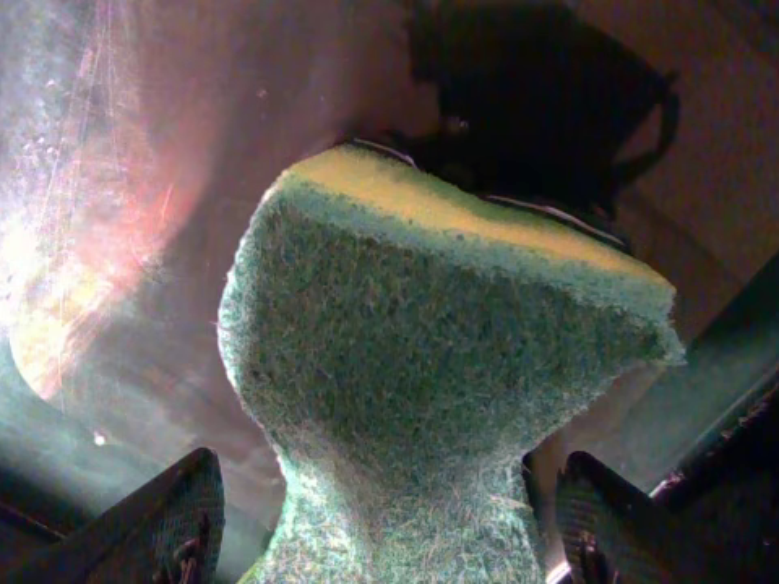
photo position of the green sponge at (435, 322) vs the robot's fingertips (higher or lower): higher
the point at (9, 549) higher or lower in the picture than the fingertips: lower
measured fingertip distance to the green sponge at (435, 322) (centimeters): 3.8
